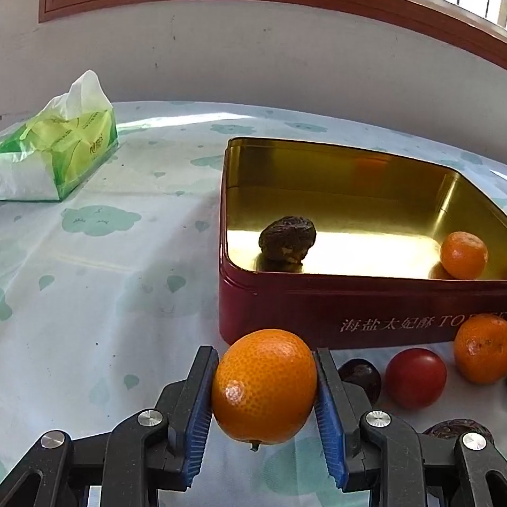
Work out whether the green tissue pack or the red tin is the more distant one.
green tissue pack
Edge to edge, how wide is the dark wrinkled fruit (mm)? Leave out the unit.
35
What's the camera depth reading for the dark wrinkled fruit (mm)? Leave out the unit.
201
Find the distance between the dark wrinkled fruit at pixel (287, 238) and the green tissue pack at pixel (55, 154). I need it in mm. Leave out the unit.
212
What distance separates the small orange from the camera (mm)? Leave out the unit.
213
